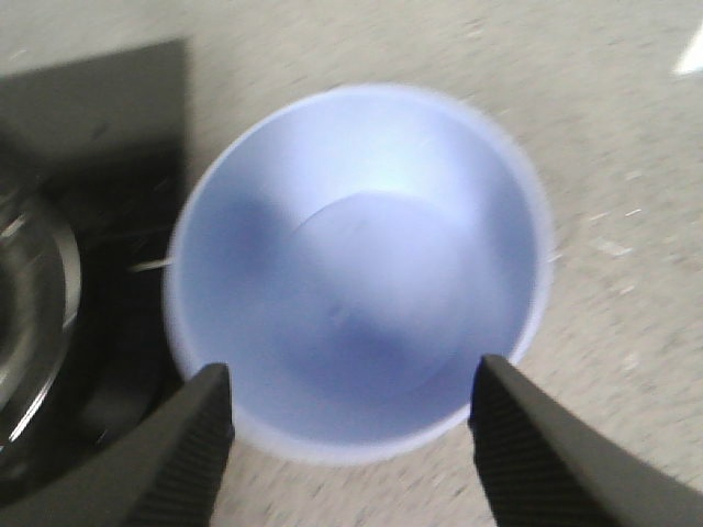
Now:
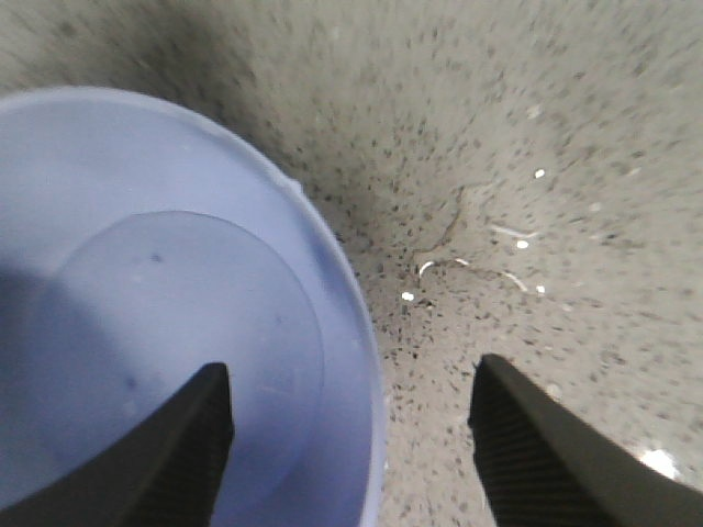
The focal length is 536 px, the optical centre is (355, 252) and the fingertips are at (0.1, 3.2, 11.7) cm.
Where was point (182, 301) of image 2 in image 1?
[377, 255]
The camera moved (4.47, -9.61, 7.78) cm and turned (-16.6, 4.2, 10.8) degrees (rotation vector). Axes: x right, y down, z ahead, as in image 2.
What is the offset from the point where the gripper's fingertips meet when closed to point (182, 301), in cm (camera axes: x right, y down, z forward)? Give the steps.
In image 1: (377, 255)
Lens distortion: small
Corrected for the turn = (377, 255) rotated by (16.6, -4.2, -10.8) degrees = (323, 96)
Shift in y = 96 − 301 = -205 px
Pixels from centre = 96 − 252 = -156 px
Depth = (focal length × move down − pixels from centre × move ahead) / shift = (536 × (-9.61) − (-156) × 7.78) / (-205) = (-5150.96 − (-1213.68)) / (-205) = -3937.28 / (-205) = 19.2 cm
Right of the camera = (x − centre x) × depth / focal length = (182 − 355) × 19.2 / 536 = -6.2 cm
Down from the camera = (y − centre y) × depth / focal length = (301 − 252) × 19.2 / 536 = 1.8 cm
Offset = (right, down, depth) − fingertips = (-6.2, 1.8, 19.2) − (0.1, 3.2, 11.7) = (-6.3, -1.4, 7.5) cm
Would the fingertips close on that exact spot? no
